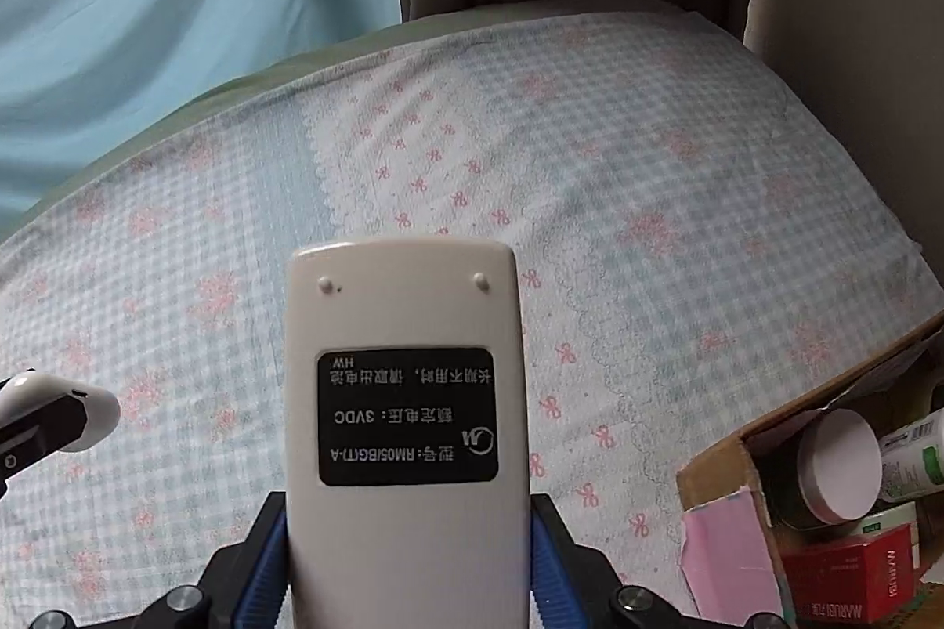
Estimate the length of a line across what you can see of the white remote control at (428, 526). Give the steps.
Actual size: about 5.3 cm
Edge pixels: (288, 531), (528, 524)
Size in the image = sqrt((528 - 288)^2 + (531 - 524)^2) = 240 px
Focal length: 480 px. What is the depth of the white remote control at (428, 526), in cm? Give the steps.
Distance = focal length * actual size / size in the image = 480 * 5.3 / 240 = 10.6 cm
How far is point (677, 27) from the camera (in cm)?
41.7
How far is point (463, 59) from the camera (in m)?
0.43
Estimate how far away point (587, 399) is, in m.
0.29
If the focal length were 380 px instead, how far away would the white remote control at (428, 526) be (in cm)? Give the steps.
Distance = focal length * actual size / size in the image = 380 * 5.3 / 240 = 8.4 cm
